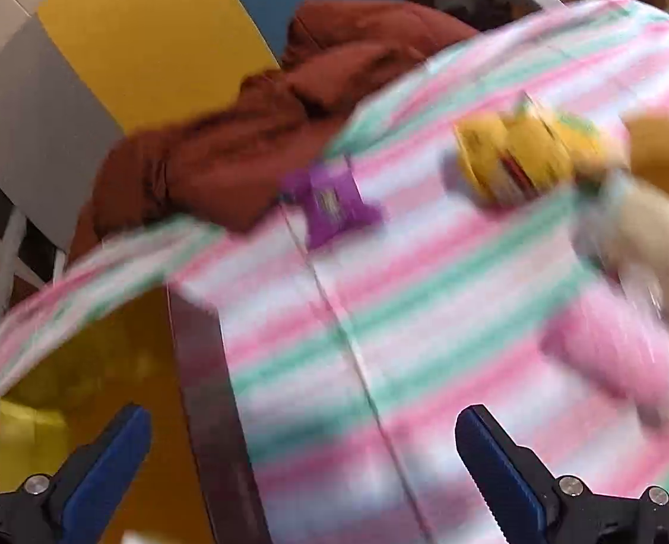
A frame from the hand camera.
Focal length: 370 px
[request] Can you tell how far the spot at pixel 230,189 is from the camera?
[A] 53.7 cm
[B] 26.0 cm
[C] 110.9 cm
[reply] B
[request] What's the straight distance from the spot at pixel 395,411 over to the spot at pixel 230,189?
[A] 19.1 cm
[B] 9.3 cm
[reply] A
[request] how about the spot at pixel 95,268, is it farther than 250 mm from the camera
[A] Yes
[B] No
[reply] A
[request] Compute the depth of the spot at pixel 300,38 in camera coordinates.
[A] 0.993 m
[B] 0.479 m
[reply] B
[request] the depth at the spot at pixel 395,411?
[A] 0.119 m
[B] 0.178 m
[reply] B
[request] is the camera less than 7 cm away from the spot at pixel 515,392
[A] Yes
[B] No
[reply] B
